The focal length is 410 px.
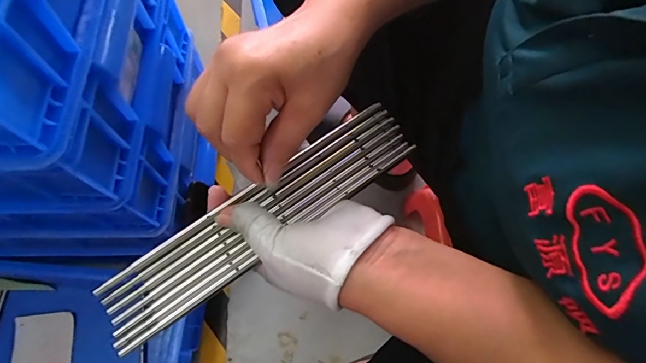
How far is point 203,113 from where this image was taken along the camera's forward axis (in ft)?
0.834

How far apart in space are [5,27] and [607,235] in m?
0.339

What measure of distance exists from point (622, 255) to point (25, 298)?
2.532 ft

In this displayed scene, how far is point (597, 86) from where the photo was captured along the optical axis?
0.160 meters

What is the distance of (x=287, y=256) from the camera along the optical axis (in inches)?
9.86

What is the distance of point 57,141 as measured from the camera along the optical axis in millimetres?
290

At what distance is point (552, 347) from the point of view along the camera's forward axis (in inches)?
8.73

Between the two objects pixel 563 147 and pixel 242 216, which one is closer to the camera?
pixel 563 147

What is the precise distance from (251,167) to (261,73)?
62 millimetres

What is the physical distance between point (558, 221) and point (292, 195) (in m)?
0.184

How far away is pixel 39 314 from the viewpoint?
629mm

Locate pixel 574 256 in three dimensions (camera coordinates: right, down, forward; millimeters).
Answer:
(105, 32, 170)

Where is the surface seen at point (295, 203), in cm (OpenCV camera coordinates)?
(-2.1, 1.7, 30.8)

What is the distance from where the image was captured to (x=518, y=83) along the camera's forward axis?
0.676ft

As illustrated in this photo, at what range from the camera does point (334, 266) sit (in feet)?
0.787

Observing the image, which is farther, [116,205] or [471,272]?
[116,205]

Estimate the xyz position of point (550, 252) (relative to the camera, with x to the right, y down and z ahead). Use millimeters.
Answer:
(104, 33, 185)

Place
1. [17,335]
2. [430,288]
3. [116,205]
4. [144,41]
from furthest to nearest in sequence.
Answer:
[17,335] > [144,41] > [116,205] > [430,288]

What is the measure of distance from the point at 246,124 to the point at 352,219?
0.091 m

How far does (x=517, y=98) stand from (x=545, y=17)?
41mm

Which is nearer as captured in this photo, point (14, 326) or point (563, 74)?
point (563, 74)

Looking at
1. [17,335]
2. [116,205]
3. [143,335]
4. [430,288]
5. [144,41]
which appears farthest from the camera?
[17,335]

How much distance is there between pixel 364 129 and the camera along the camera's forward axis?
33.2 cm
